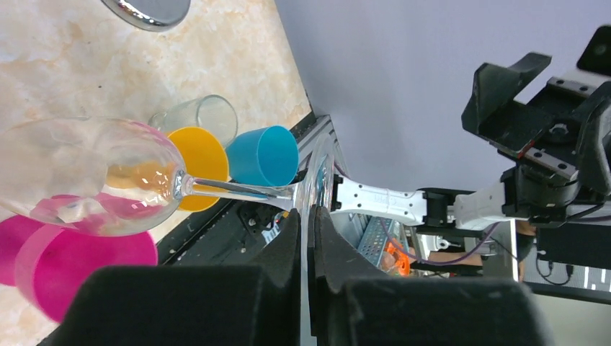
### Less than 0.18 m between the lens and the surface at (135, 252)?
no

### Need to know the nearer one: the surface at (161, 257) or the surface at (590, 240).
the surface at (161, 257)

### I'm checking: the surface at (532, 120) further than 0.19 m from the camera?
yes

